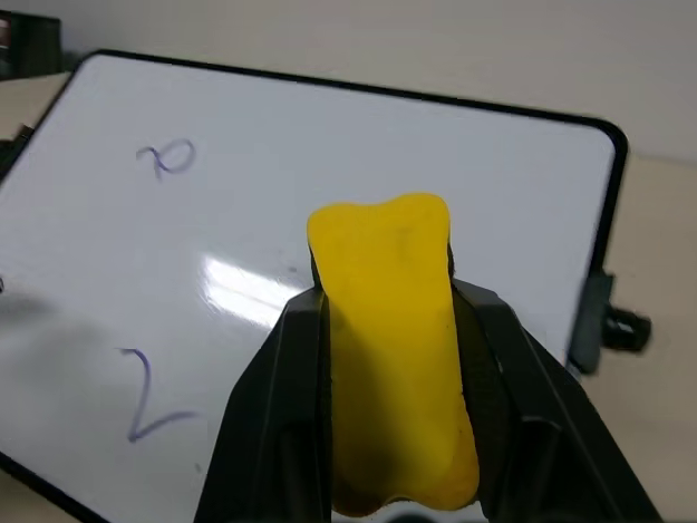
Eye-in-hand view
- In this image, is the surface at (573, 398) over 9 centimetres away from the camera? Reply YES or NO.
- NO
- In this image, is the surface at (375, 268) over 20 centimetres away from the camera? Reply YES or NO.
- NO
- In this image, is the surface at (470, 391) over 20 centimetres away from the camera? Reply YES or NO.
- NO
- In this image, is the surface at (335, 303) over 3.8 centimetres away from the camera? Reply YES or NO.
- YES
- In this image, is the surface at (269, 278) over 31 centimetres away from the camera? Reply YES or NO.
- NO
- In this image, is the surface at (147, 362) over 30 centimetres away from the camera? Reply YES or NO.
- NO
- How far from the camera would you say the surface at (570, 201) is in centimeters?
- roughly 16.1 centimetres
